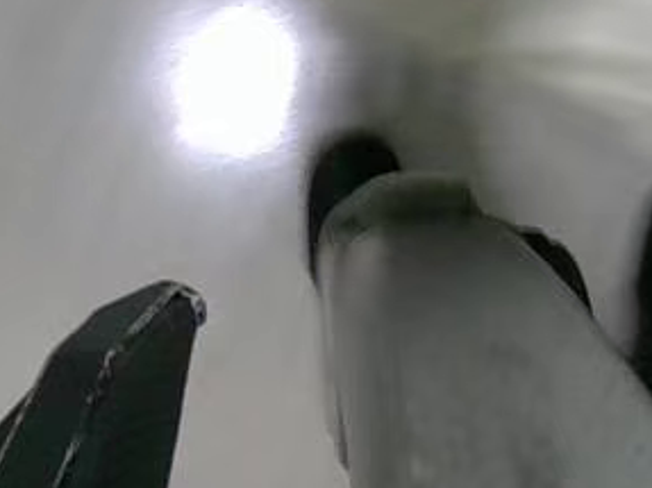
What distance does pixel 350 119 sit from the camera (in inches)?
24.20

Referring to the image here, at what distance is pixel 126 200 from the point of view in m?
0.623

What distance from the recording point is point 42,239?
629 mm

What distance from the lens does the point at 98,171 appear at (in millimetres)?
622

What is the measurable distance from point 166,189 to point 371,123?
14.2 cm

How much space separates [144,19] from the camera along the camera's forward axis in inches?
24.06

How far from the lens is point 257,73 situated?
61.7cm

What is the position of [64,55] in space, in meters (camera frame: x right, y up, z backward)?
(-0.171, 0.124, -0.617)

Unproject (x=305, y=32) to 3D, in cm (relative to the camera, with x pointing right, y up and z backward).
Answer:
(-1.3, 13.9, -60.6)

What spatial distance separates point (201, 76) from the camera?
2.019 ft

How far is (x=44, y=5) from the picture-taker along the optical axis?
2.005ft

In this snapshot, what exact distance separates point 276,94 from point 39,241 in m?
0.185

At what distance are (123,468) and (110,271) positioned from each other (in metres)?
0.556

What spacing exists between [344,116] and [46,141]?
0.196 metres

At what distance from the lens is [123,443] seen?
0.289 feet

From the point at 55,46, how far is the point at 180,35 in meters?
0.082

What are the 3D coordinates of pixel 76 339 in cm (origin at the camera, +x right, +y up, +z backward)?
(-2.4, -0.9, -9.3)
